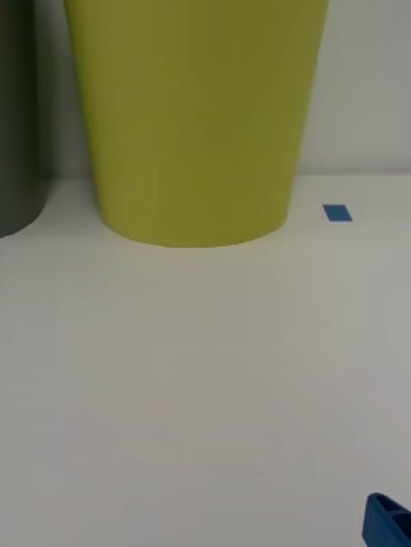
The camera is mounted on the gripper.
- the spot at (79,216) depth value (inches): 20
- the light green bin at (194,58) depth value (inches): 15
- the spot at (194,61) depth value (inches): 15
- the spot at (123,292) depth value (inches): 15
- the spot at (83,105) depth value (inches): 18
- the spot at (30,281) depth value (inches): 16
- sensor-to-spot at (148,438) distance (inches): 10
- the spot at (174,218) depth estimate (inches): 17
